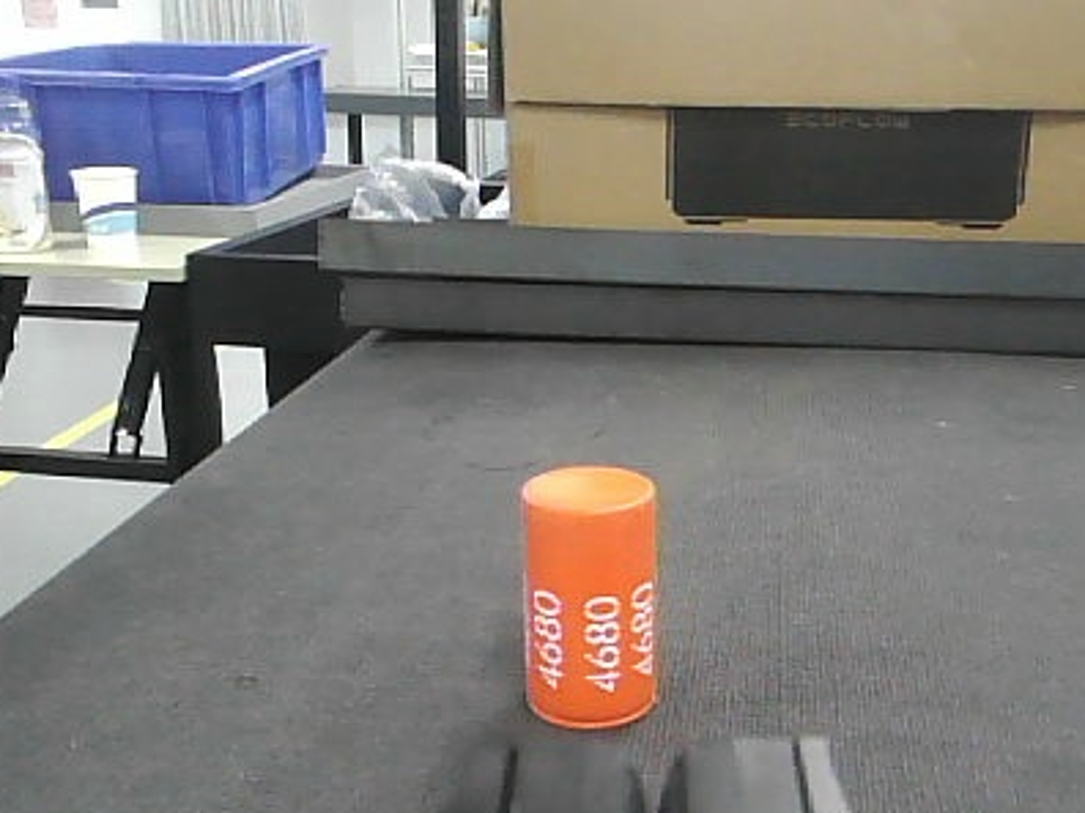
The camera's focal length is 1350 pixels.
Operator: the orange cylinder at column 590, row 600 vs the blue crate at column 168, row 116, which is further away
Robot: blue crate
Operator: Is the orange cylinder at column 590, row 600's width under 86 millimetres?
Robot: Yes.
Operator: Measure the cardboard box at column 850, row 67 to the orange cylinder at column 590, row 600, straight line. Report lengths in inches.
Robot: 22.9
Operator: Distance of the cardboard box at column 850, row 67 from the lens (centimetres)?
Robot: 90.7
